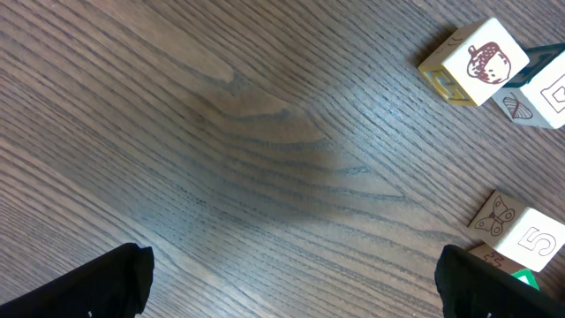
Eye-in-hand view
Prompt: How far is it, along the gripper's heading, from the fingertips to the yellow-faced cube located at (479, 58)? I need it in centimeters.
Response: 7.5 cm forward.

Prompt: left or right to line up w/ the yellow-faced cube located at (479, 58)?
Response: The answer is right.

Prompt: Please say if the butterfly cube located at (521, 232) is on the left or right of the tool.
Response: Easy: right.

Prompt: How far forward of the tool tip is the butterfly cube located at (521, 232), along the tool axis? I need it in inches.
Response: Close to 2.1 in.

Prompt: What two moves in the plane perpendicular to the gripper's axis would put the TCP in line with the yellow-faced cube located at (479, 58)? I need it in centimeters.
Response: Move 9.5 cm right and 5.6 cm up.

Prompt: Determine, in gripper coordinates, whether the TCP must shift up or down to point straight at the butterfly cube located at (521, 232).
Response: Move down.

